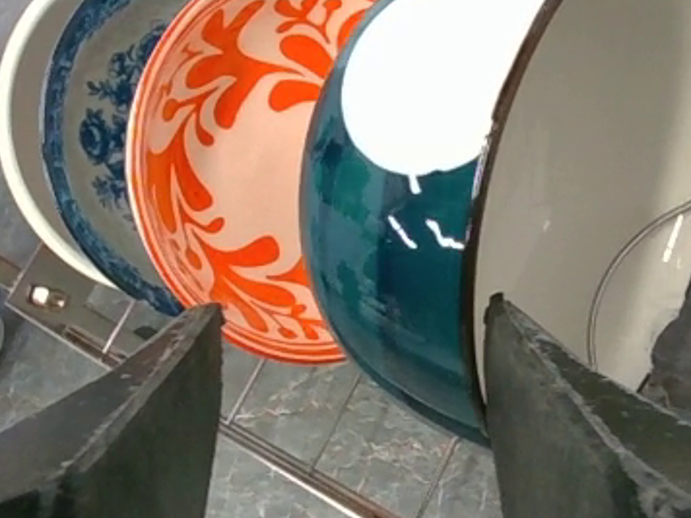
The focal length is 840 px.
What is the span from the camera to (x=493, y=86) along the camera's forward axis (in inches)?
5.04

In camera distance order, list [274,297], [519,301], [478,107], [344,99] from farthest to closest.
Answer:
1. [274,297]
2. [519,301]
3. [344,99]
4. [478,107]

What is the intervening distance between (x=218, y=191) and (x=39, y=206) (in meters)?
0.05

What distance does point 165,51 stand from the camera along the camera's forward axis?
21.0 centimetres

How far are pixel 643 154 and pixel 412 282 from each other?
9.7 cm

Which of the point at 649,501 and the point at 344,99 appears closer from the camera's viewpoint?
the point at 649,501

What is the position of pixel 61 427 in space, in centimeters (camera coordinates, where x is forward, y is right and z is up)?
(9.1, -3.0, -1.8)

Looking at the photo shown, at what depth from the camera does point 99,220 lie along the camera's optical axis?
24.1 centimetres

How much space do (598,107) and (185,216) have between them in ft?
0.40

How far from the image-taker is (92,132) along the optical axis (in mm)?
238

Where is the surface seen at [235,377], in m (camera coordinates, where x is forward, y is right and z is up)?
(0.341, -0.044, -0.047)

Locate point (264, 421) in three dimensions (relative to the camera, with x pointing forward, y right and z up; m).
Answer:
(0.320, -0.030, -0.061)

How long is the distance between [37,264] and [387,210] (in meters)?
0.22

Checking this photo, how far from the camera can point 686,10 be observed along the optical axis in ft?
0.60

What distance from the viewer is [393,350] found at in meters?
0.15

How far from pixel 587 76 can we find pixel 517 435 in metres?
0.10

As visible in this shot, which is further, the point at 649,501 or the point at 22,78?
the point at 22,78

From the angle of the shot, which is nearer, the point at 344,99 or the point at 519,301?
the point at 344,99

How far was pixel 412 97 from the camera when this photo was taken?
0.14 meters

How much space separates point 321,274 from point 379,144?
31 millimetres

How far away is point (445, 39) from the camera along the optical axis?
0.453 ft

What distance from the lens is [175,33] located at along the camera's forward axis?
0.21m

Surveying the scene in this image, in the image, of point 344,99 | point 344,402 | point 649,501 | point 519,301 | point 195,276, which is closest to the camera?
point 649,501
